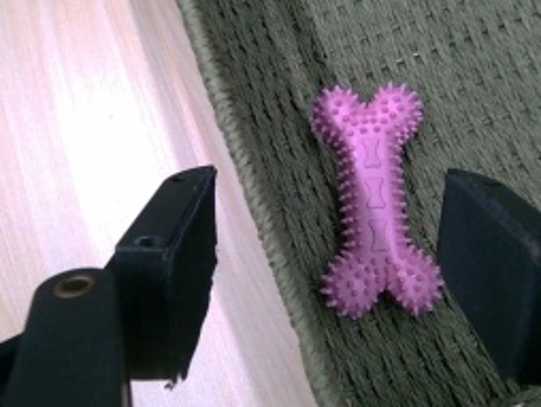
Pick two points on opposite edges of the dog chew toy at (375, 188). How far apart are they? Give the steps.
Real span: about 9.7 cm
Edge pixels: (371, 99), (381, 295)
Apparent span = sqrt((381 - 371)^2 + (295 - 99)^2) = 196 px
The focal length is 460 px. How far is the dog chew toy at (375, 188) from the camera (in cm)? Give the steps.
Depth = focal length * real span / apparent span = 460 * 9.7 / 196 = 22.8 cm
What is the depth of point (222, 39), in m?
0.28
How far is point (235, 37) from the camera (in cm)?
28.1
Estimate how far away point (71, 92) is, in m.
0.29
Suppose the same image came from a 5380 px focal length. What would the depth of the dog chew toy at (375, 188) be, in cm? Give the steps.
Depth = focal length * real span / apparent span = 5380 * 9.7 / 196 = 266.3 cm
